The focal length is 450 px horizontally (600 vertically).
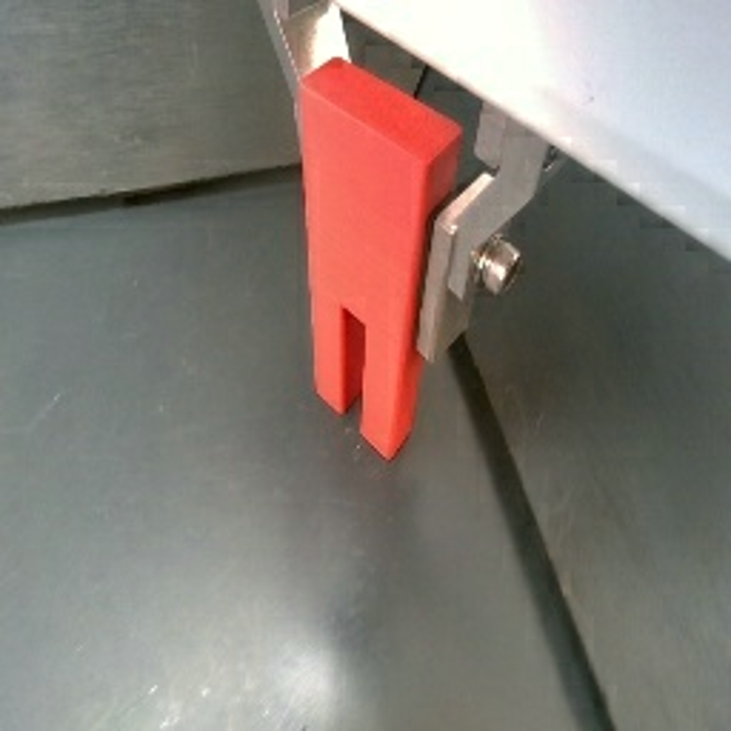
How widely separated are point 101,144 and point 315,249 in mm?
158

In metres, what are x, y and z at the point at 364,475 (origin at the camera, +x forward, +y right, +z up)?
(0.175, 0.003, -0.031)

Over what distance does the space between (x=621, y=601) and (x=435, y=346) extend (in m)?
0.08

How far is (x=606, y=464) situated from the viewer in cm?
14.5

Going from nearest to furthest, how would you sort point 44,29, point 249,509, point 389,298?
point 389,298 → point 249,509 → point 44,29

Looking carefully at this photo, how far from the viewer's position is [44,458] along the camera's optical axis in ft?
0.57

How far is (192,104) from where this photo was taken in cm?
23.2

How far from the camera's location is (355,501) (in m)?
0.17

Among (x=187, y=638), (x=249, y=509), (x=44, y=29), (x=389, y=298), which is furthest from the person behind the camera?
(x=44, y=29)

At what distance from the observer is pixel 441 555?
6.36 inches

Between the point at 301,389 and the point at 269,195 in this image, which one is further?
the point at 269,195

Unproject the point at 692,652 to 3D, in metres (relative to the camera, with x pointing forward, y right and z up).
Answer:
(0.121, 0.092, -0.058)

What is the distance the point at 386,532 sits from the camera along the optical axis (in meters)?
0.17

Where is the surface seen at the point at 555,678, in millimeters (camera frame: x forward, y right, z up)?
(145, 65, -76)

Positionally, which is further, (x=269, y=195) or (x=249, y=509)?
(x=269, y=195)

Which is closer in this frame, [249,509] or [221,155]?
[249,509]

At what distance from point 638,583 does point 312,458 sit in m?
0.11

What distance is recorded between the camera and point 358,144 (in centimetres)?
10.7

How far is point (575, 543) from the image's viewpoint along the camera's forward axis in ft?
0.48

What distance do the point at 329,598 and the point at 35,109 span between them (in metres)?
0.23

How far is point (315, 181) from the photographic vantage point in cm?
12.3

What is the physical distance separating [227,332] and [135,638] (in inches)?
3.89

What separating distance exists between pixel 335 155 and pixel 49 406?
0.15 metres
